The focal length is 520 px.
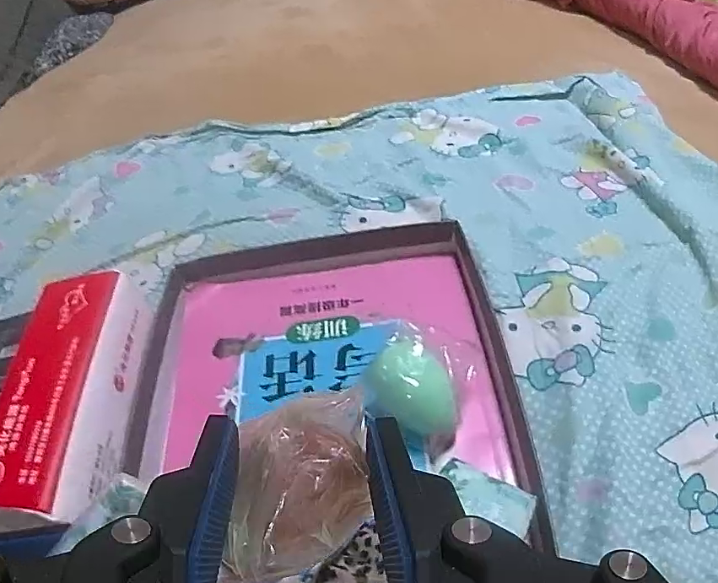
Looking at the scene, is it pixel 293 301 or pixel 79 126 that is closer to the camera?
pixel 293 301

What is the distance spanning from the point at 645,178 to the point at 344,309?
290mm

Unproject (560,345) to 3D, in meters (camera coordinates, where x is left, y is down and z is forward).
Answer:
(-0.132, 0.034, 0.320)

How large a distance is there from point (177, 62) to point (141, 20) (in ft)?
2.151

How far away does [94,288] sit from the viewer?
314 mm

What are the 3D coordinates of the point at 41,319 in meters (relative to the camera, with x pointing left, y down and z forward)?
(0.209, 0.018, 0.300)

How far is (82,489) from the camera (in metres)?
0.228

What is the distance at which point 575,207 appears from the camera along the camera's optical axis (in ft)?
1.377

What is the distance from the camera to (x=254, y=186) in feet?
1.737

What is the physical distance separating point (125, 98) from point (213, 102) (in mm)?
228

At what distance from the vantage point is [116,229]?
52.0 centimetres

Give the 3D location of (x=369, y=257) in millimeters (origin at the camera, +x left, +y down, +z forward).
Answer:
(-8, -26, 399)

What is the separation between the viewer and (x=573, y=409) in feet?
0.941

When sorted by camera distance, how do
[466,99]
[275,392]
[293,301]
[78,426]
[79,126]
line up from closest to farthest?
1. [78,426]
2. [275,392]
3. [293,301]
4. [466,99]
5. [79,126]

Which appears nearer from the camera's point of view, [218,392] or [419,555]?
[419,555]

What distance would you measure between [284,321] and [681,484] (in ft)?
0.937

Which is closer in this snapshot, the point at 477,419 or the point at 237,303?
the point at 477,419

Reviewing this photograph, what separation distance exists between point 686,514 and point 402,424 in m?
0.175

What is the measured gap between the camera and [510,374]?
28.2 cm

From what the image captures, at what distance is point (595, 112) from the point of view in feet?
1.681

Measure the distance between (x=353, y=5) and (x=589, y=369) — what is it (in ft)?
3.101

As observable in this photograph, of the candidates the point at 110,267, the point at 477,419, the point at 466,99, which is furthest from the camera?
the point at 466,99

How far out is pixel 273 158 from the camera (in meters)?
0.546
